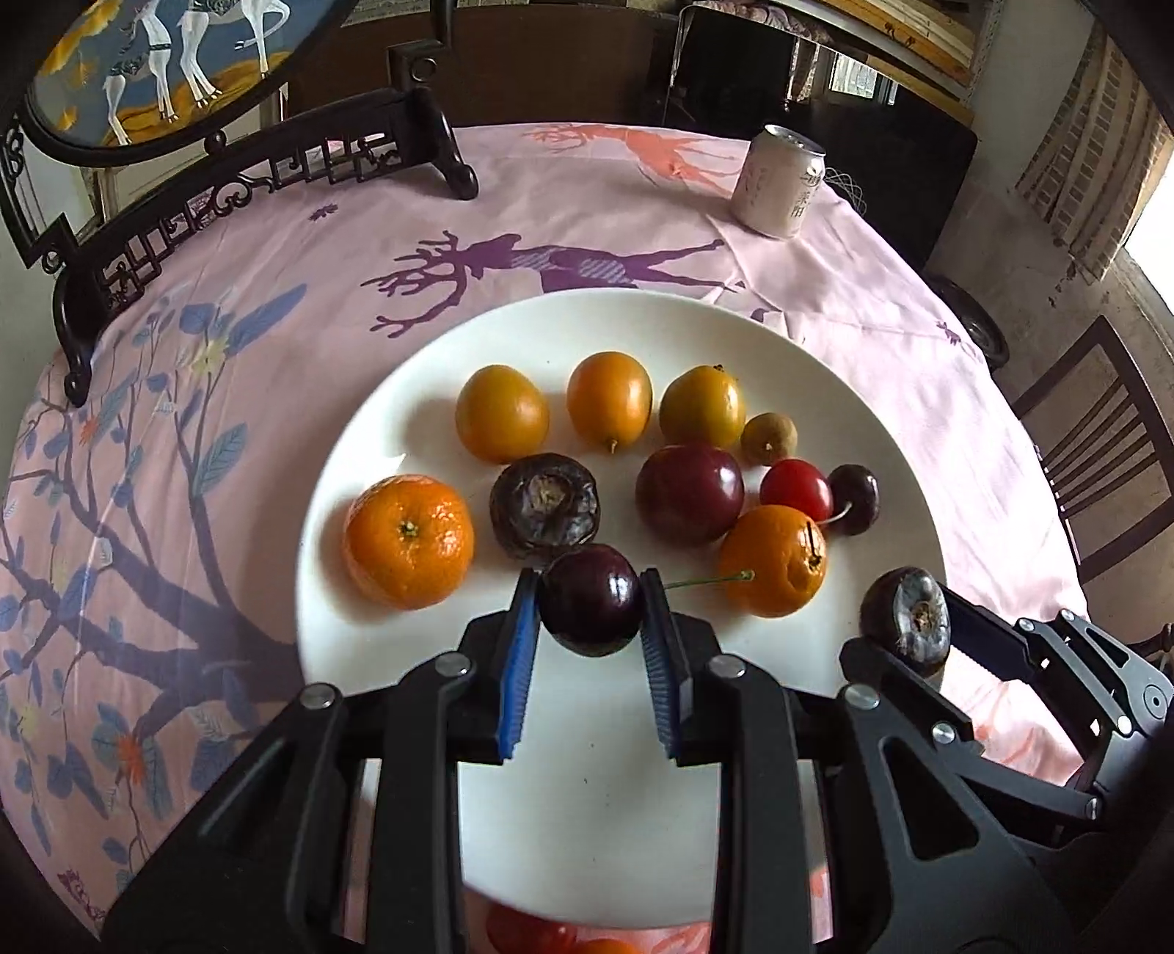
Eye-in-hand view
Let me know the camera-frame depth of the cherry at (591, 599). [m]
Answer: The cherry at (591, 599) sits about 0.107 m away.
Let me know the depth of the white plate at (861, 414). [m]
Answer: The white plate at (861, 414) sits about 0.188 m away.
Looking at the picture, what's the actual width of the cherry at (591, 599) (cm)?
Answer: About 2.7 cm across.
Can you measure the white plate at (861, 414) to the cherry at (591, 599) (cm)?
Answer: I get 16.4 cm.
